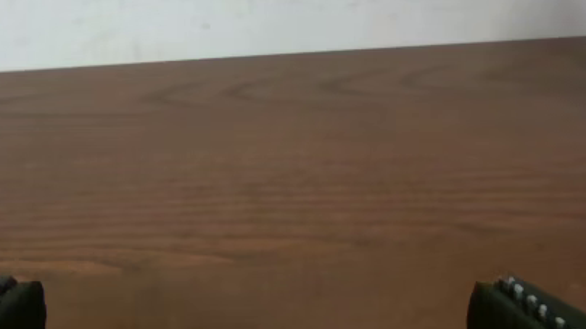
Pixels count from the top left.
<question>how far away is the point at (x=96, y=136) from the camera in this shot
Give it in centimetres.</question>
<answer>44.4cm</answer>
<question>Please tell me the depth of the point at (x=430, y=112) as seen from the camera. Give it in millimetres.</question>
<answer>499mm</answer>
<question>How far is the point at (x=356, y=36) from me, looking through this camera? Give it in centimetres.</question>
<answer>62.1cm</answer>
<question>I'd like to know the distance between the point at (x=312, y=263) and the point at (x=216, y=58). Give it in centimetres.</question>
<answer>36.1cm</answer>
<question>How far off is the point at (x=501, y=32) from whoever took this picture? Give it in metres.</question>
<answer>0.658m</answer>
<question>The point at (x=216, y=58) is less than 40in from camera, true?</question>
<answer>Yes</answer>
